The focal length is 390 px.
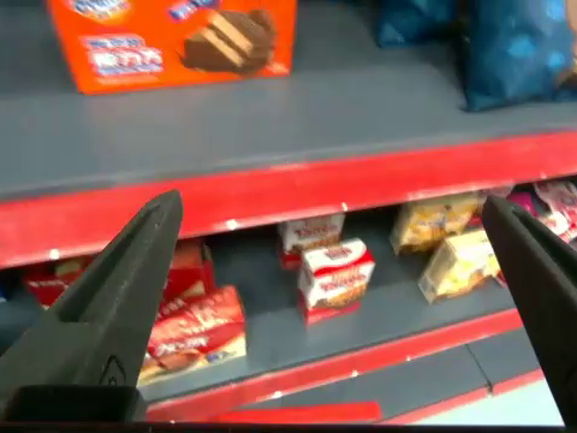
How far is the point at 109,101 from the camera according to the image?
0.29 m

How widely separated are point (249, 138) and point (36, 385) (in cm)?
22.5

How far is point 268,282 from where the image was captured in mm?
643

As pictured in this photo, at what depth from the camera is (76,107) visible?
287 mm

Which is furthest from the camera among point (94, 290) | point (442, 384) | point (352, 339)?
point (442, 384)

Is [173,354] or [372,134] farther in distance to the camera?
[173,354]

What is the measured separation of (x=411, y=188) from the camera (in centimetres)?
29.2

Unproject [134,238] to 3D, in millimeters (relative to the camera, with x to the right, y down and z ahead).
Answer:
(-38, 5, 99)

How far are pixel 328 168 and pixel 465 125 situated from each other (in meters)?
0.13

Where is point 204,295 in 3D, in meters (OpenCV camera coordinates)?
(-0.106, 0.101, 0.509)

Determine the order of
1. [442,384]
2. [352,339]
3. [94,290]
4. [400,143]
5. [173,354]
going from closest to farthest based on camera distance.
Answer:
[94,290]
[400,143]
[173,354]
[352,339]
[442,384]

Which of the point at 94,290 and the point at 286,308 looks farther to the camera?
the point at 286,308

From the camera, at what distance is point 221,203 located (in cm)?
25.4

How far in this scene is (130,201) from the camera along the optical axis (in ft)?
0.79

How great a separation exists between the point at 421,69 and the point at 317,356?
0.42m

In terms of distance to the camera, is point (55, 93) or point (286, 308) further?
point (286, 308)

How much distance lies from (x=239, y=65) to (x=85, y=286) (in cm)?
26.9

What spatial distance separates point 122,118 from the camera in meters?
0.28

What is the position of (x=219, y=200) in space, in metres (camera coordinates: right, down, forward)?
(-0.044, -0.010, 0.253)

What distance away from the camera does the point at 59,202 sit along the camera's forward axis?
0.23 metres

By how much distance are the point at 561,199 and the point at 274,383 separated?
69.7 centimetres

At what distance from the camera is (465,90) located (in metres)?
0.34

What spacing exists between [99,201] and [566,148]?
366 mm
